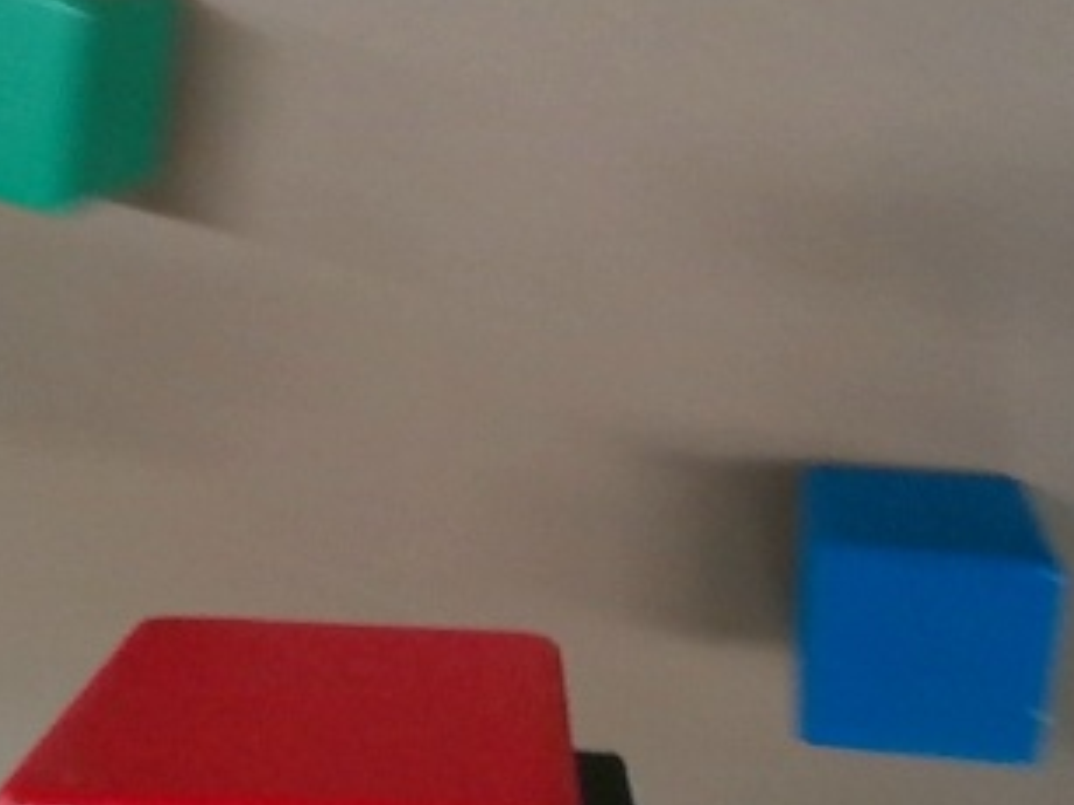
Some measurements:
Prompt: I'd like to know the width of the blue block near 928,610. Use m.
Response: Just about 0.055 m.

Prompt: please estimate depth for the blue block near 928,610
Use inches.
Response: About 11.3 in from the camera.

